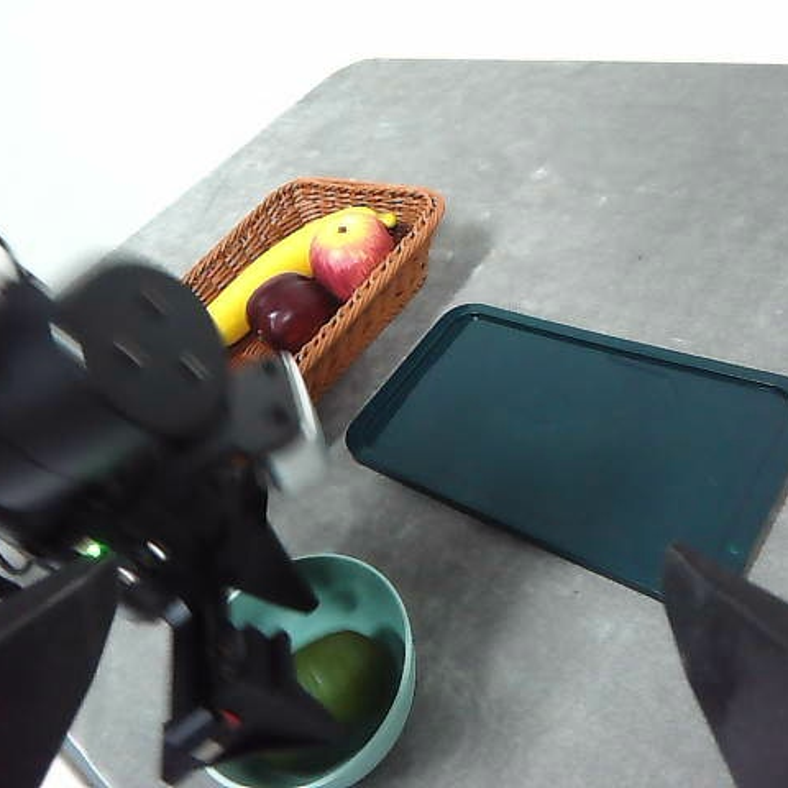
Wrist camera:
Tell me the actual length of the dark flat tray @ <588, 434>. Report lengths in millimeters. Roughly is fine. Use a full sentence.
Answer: Along its longest axis, the dark flat tray @ <588, 434> measures 271 mm.
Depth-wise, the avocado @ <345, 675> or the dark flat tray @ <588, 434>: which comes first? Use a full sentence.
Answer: Out of the avocado @ <345, 675> and the dark flat tray @ <588, 434>, closest to the camera is the avocado.
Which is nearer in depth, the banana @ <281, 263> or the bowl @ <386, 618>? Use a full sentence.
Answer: From the camera's viewpoint, the closer of the banana @ <281, 263> and the bowl @ <386, 618> is the bowl.
